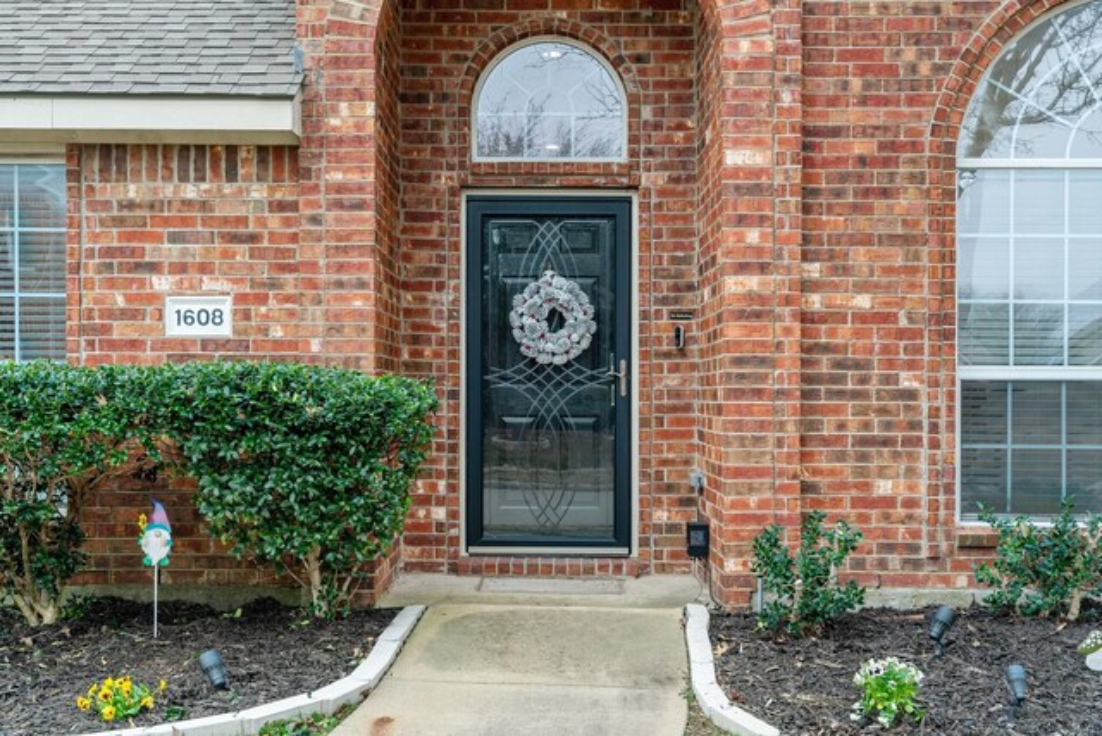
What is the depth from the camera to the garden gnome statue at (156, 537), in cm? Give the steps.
Edge pixels: (156, 500), (156, 567)
Real size parallel to the image plane: about 34.5 cm
Apparent size = 567 - 500 = 67 px
Focal length: about 890 px
Distance from the camera = focal length * real size / apparent size = 890 * 34.5 / 67 = 458.3 cm
